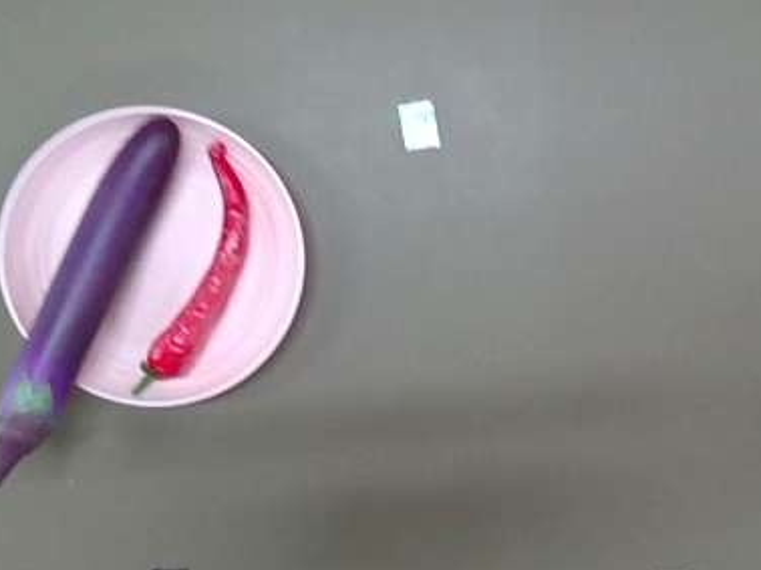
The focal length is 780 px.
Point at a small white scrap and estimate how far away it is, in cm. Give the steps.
Location: (419, 127)
Edges: (414, 100), (423, 150)
Apparent span = √((423 − 414)² + (150 − 100)²) = 51 px
Physical span ≈ 3.5 cm
Depth = focal length × physical span / apparent span = 780 × 3.5 / 51 = 53.5 cm
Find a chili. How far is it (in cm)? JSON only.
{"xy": [222, 272], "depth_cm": 52.5}
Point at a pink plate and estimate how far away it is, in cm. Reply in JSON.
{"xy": [272, 258], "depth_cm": 53.2}
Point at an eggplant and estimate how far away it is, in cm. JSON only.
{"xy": [97, 274], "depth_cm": 48.8}
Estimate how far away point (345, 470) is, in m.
0.56
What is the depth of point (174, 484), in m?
0.55
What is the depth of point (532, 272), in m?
0.56
